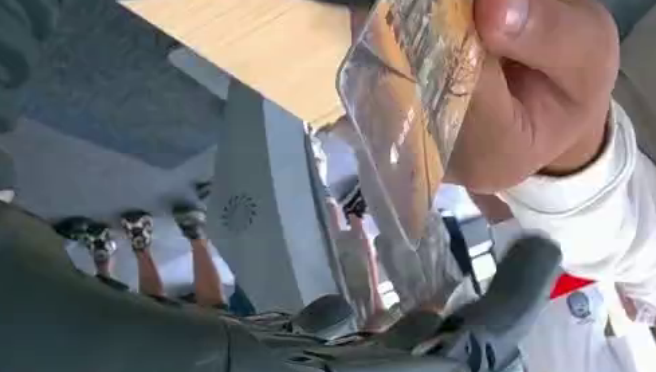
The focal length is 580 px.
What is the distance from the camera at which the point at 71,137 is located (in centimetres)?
193.5

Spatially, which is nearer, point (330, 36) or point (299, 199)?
point (330, 36)

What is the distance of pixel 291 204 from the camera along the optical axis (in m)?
1.431

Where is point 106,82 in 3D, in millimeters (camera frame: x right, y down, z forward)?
(-610, -289, 1735)

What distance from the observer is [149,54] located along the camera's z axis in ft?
5.463

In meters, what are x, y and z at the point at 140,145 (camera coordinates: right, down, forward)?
(-0.618, -0.134, 2.057)

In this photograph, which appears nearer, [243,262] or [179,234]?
[243,262]

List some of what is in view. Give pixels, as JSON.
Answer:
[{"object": "orange patterned card", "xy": [419, 62]}]

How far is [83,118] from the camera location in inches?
73.42

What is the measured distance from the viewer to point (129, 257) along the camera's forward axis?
103.85 inches

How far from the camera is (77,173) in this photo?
2127 mm

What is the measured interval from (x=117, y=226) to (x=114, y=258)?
0.478ft

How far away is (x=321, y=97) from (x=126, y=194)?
1.856 metres

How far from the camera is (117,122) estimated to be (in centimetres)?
191.7

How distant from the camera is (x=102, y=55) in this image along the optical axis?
1.636 m

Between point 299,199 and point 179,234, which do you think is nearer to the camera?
point 299,199

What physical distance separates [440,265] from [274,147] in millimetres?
661

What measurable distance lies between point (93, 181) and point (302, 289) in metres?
1.217
